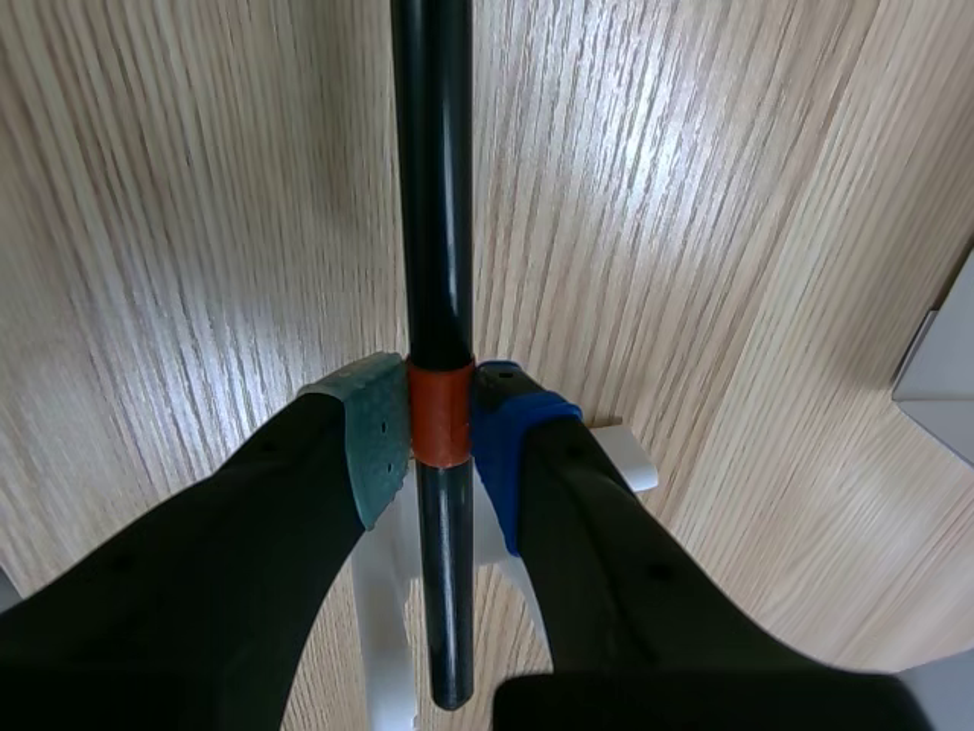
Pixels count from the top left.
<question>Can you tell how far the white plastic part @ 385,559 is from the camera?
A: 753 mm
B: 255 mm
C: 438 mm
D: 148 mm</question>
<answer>D</answer>
